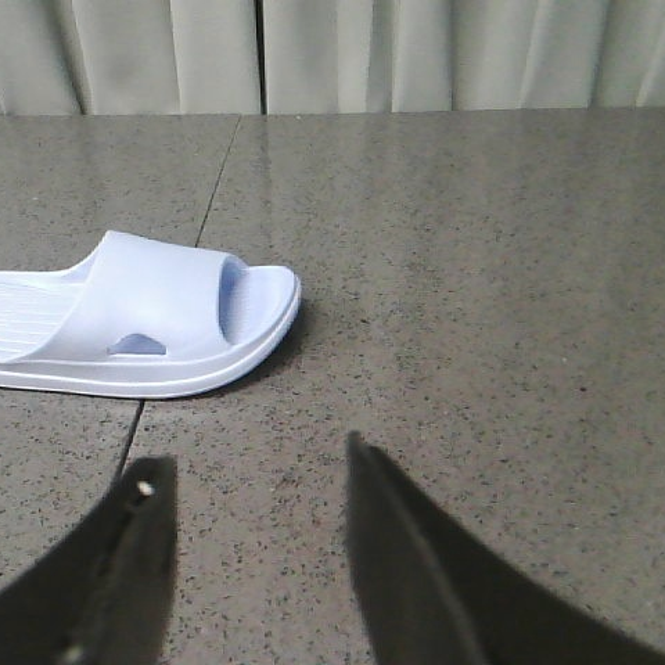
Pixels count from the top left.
### The slipper @ 148,319 — how far ahead of the fingertips along the approach axis (metres)?
0.251

### How far should the hand move laterally to line up with the slipper @ 148,319 (metres)? Positive means right.
-0.058

